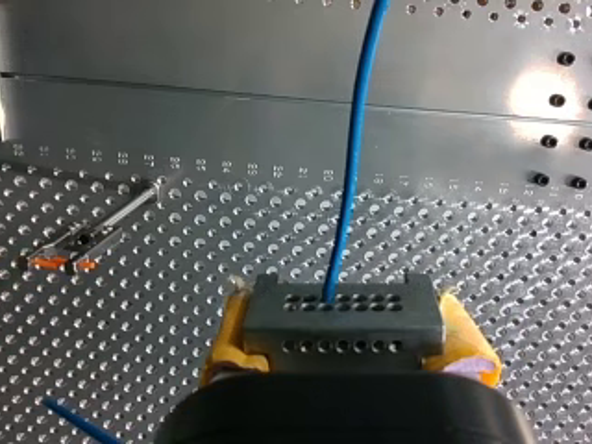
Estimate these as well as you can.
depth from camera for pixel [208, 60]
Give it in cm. 42 cm
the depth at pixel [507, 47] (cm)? 40 cm
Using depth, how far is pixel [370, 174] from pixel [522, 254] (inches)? 6 in
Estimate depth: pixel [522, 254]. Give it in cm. 45 cm
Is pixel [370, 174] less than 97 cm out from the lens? Yes
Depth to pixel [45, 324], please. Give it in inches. 19 in
